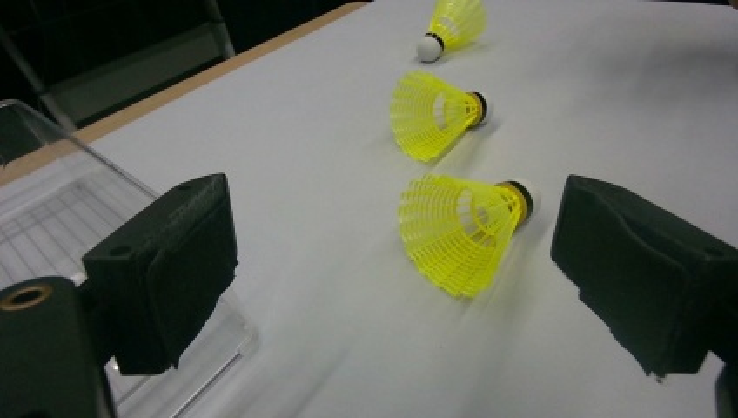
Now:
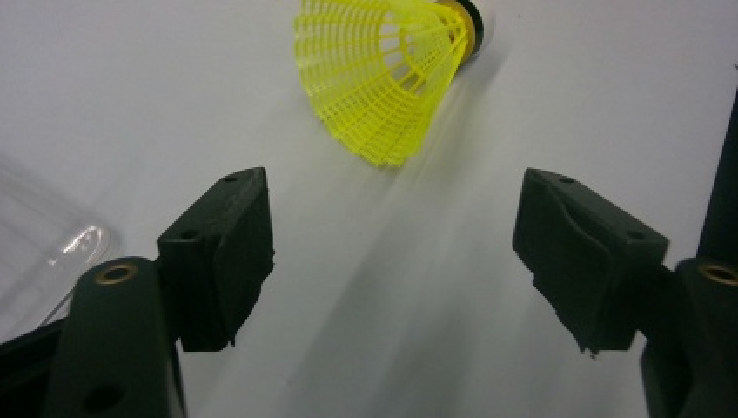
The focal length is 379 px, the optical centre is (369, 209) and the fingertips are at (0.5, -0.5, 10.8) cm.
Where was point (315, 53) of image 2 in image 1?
[412, 213]
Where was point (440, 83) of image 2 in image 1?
[502, 238]
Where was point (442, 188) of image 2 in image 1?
[506, 318]
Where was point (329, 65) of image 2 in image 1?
[420, 221]
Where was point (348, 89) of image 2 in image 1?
[432, 239]
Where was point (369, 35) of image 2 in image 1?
[450, 203]
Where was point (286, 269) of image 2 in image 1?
[380, 369]
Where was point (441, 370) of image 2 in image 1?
out of view
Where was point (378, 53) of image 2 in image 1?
[455, 215]
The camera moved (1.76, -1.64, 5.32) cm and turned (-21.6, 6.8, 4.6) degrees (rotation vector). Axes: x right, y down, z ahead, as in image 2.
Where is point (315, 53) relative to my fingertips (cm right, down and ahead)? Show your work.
Match in image 1: (412, 213)
Lens distortion: small
Without the rotation = (412, 213) rotated by (21.6, -6.8, -4.6) degrees = (362, 62)
Parallax in x = 362 − 315 = 47 px
Pixels from centre = 362 − 369 = -7 px
Depth = (focal length × move right − pixels from centre × move ahead) ÷ parallax = (379 × 1.76 − (-7) × 5.32) ÷ 47 = (667.04 − (-37.24)) ÷ 47 = 704.28 ÷ 47 = 15.0 cm
Right of the camera = (x − centre x) × depth ÷ focal length = (315 − 369) × 15.0 ÷ 379 = -2.1 cm
Down from the camera = (y − centre y) × depth ÷ focal length = (53 − 209) × 15.0 ÷ 379 = -6.2 cm
Offset = (right, down, depth) − fingertips = (-2.1, -6.2, 15.0) − (0.5, -0.5, 10.8) = (-2.6, -5.7, 4.2) cm
Would the fingertips close on that exact spot? no
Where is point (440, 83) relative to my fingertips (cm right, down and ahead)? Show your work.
Match in image 1: (502, 238)
Lens distortion: small
Without the rotation = (502, 238) rotated by (21.6, -6.8, -4.6) degrees = (454, 84)
Parallax in x = 454 − 440 = 14 px
Pixels from centre = 454 − 369 = 85 px
Depth = (focal length × move right − pixels from centre × move ahead) ÷ parallax = (379 × 1.76 − 85 × 5.32) ÷ 14 = (667.04 − 452.2) ÷ 14 = 214.84 ÷ 14 = 15.3 cm
Right of the camera = (x − centre x) × depth ÷ focal length = (440 − 369) × 15.3 ÷ 379 = 2.9 cm
Down from the camera = (y − centre y) × depth ÷ focal length = (83 − 209) × 15.3 ÷ 379 = -5.1 cm
Offset = (right, down, depth) − fingertips = (2.9, -5.1, 15.3) − (0.5, -0.5, 10.8) = (2.4, -4.6, 4.5) cm
Would the fingertips close on that exact spot? no
